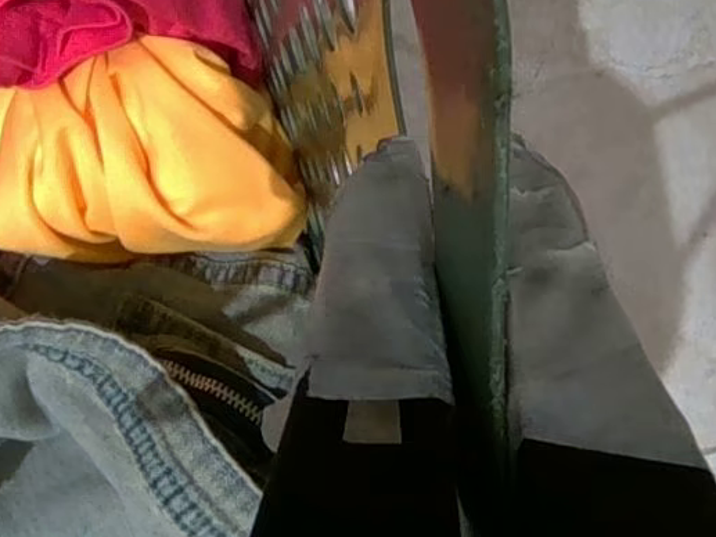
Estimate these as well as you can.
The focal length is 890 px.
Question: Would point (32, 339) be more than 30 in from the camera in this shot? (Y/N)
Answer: N

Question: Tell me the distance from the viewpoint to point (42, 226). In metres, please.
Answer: Maybe 0.327 m.

